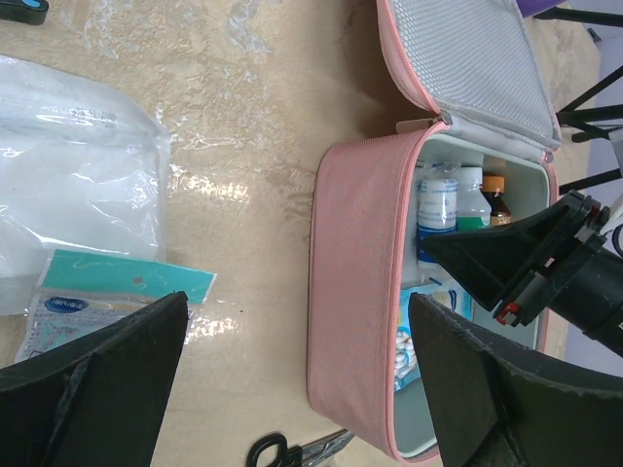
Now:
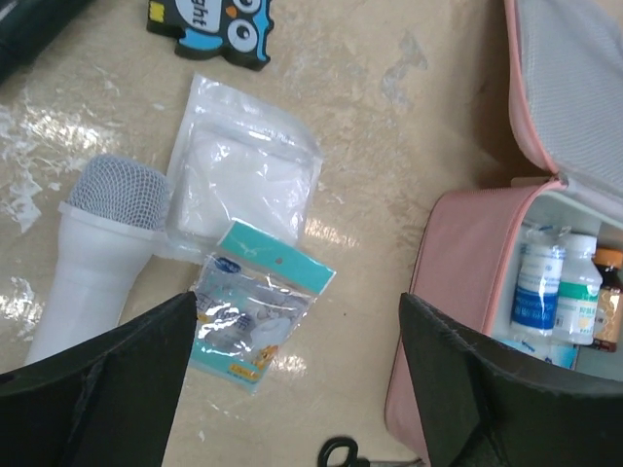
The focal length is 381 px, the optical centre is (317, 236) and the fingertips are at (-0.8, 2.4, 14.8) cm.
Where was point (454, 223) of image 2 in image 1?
[344, 181]
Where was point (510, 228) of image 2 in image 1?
[403, 177]
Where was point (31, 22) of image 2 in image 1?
out of view
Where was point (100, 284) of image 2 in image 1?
out of view
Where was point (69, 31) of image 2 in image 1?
out of view
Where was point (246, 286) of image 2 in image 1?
[103, 320]
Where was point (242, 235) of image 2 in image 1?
[74, 263]
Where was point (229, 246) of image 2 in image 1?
[58, 281]
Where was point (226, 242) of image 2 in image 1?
[51, 277]
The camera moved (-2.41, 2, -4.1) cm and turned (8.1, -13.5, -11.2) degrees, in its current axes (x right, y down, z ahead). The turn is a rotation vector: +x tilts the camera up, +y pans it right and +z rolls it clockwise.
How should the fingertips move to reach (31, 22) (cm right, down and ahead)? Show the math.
Match in image 1: out of view, so can't triangulate
Depth ≈ 17.3 cm
Right of the camera ≈ -13.2 cm
Down from the camera ≈ -9.8 cm
Offset = (right, down, depth) - fingertips = (-13.2, -9.8, 17.3) - (-0.8, 2.4, 14.8) = (-12.4, -12.2, 2.5) cm
Would the fingertips close on that exact spot? no
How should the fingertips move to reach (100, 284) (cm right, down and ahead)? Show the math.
Match in image 1: out of view, so can't triangulate
Depth ≈ 18.0 cm
Right of the camera ≈ -10.4 cm
Down from the camera ≈ 2.3 cm
Offset = (right, down, depth) - fingertips = (-10.4, 2.3, 18.0) - (-0.8, 2.4, 14.8) = (-9.6, -0.1, 3.2) cm
Would the fingertips close on that exact spot? no
